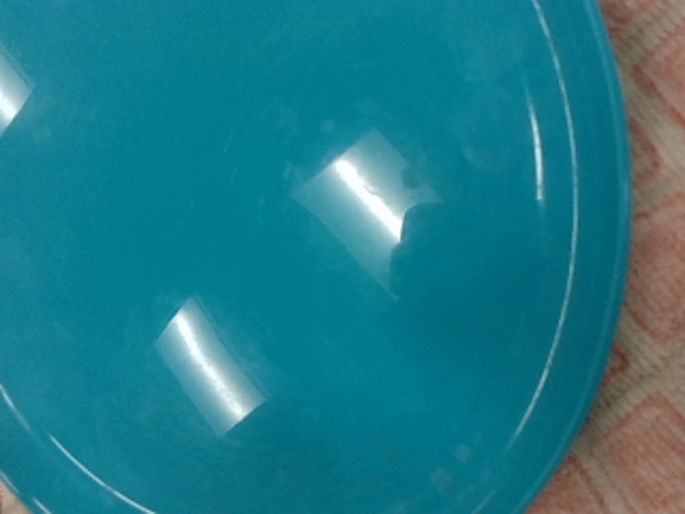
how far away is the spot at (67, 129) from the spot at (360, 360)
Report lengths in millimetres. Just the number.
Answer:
86
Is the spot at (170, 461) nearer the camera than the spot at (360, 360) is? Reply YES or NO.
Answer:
NO
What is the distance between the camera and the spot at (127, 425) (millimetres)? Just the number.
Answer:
152
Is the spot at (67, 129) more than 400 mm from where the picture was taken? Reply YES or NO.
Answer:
NO
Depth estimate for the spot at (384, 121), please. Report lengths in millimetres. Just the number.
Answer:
117
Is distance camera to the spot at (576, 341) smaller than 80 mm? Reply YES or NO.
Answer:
NO
